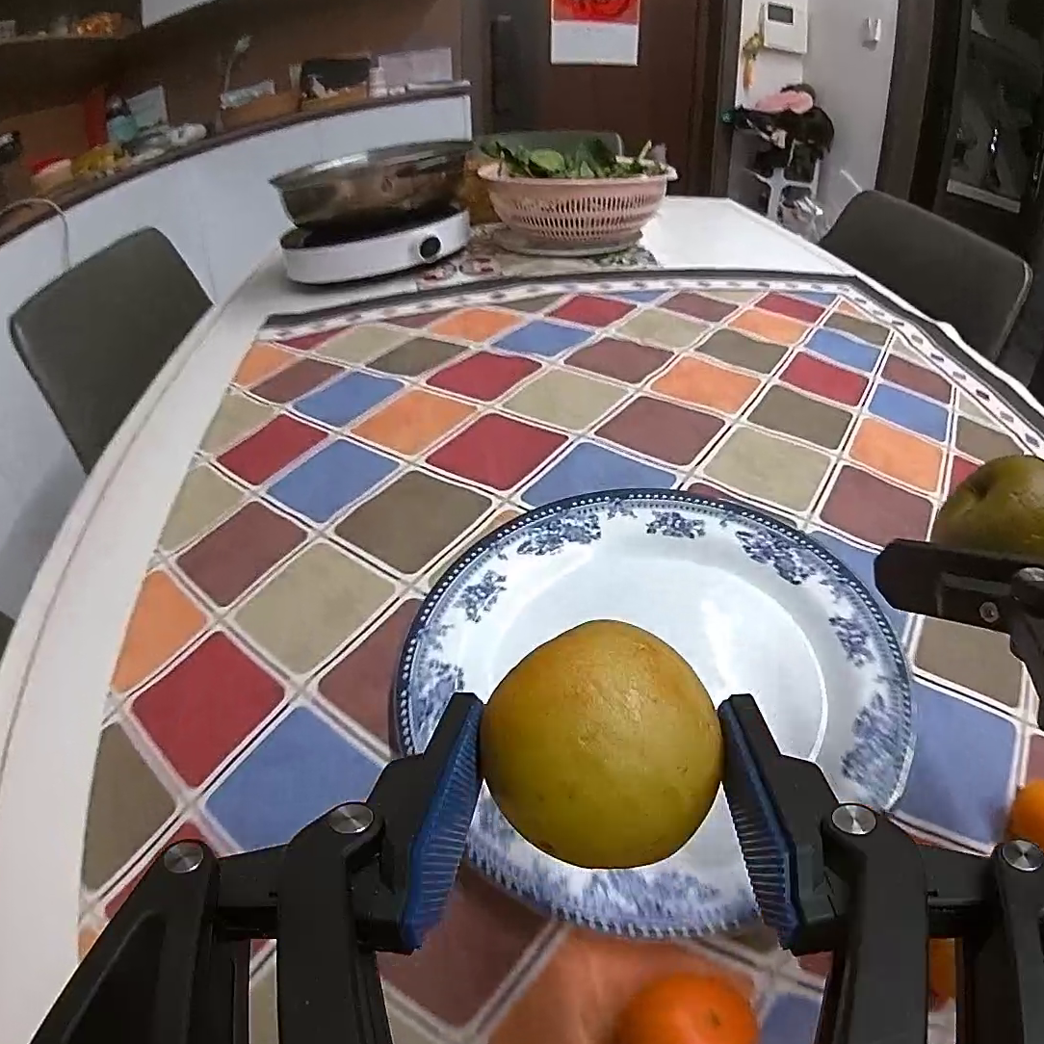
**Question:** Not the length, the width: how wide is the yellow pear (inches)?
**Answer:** 1.7

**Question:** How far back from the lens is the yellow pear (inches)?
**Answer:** 3.7

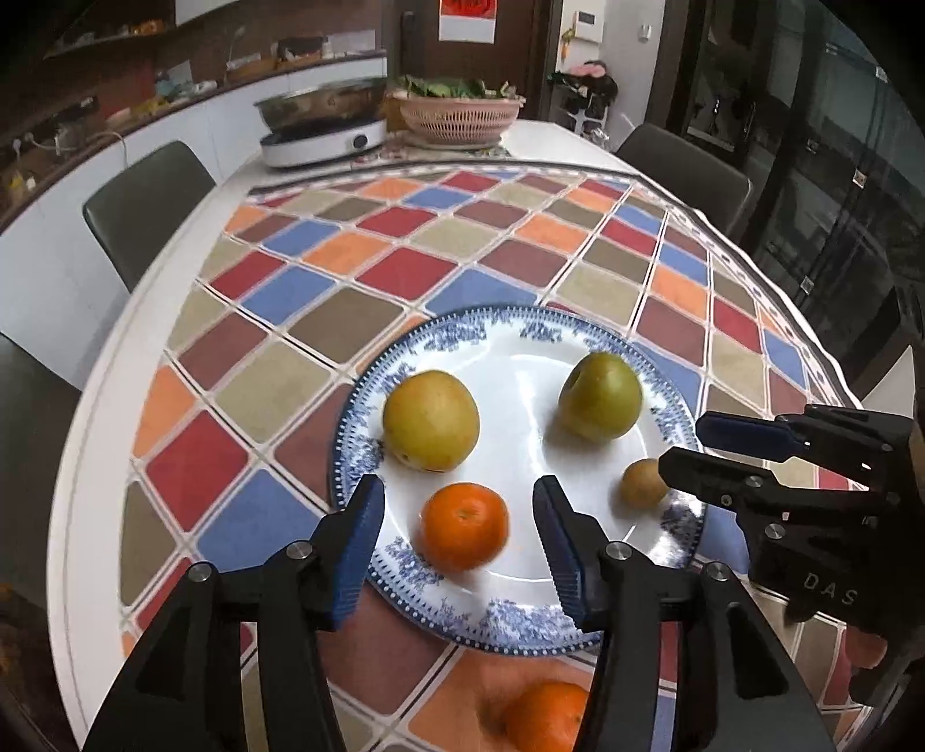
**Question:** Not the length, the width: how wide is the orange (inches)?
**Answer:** 1.5

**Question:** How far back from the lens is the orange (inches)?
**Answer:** 5.5

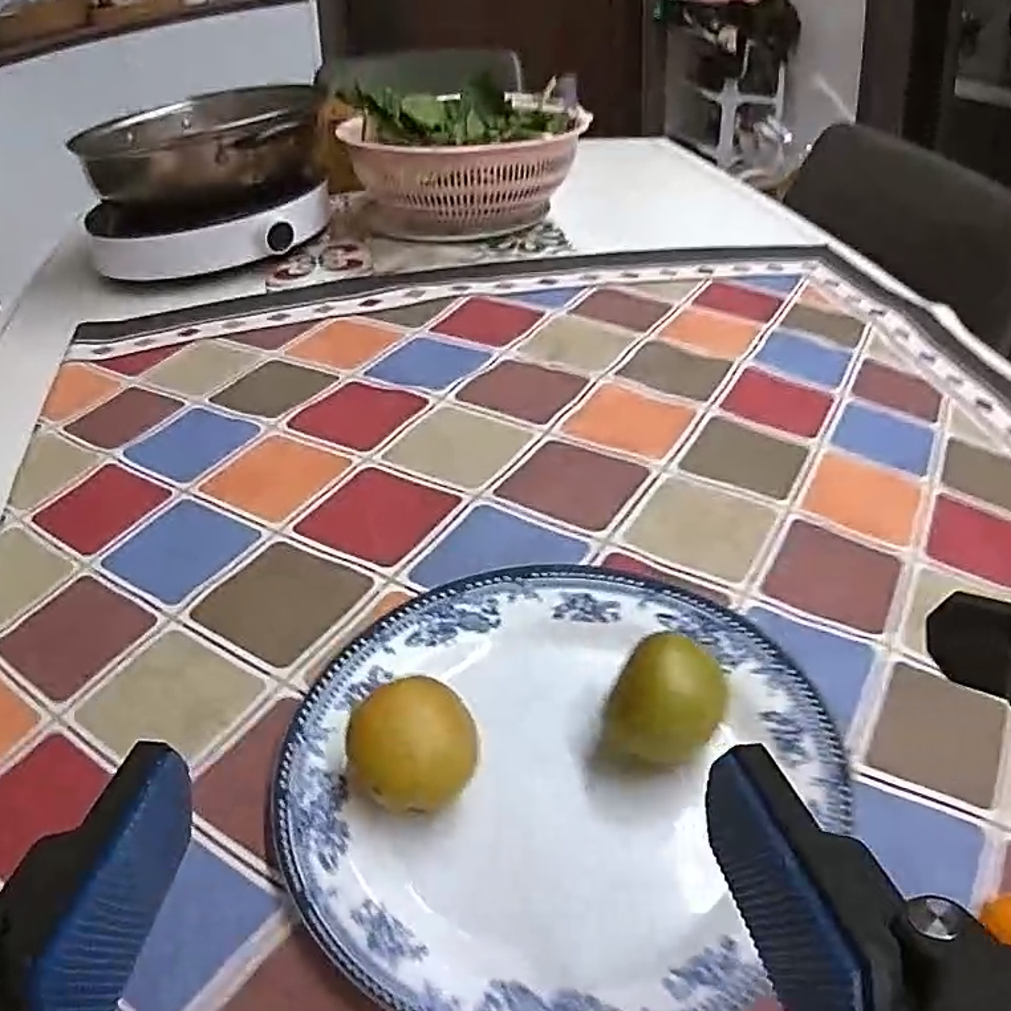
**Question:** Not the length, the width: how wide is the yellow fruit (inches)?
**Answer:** 1.8

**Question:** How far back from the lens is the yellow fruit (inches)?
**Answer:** 10.7

